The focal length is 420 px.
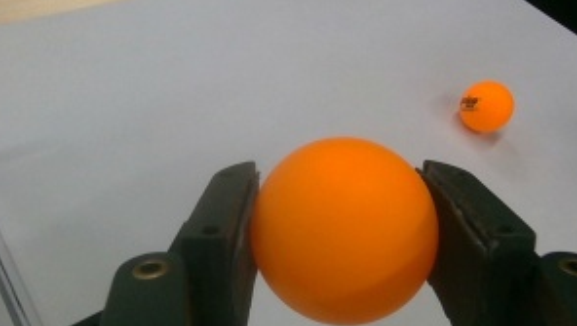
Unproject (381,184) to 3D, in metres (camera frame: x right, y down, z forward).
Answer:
(0.015, 0.004, 0.070)

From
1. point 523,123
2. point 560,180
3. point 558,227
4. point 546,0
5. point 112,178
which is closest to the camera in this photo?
point 112,178

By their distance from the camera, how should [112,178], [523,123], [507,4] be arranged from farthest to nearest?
[507,4], [523,123], [112,178]

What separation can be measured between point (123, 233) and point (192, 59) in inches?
5.80

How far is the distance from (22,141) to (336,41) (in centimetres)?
25.1

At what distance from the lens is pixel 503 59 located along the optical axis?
41.9cm

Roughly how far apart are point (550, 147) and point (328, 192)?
353 mm

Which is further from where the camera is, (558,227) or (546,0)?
(546,0)

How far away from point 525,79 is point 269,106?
269 mm

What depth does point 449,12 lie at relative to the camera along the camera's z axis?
453mm

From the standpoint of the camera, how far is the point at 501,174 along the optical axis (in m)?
0.316

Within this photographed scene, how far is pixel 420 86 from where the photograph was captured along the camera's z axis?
35.9 centimetres

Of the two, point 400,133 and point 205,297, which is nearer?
point 205,297

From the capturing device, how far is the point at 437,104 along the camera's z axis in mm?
350

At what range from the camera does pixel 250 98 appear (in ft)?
0.997

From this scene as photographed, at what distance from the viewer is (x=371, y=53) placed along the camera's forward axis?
373 mm

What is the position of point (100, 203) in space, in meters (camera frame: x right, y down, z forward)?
(-0.101, 0.022, 0.228)

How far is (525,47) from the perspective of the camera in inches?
17.48

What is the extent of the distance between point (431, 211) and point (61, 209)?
0.677 ft

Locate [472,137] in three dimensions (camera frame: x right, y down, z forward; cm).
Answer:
(14.7, -2.0, 33.4)

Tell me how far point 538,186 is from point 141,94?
0.978 feet

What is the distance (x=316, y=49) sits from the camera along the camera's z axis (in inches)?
14.04

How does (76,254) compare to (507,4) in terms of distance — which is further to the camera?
(507,4)
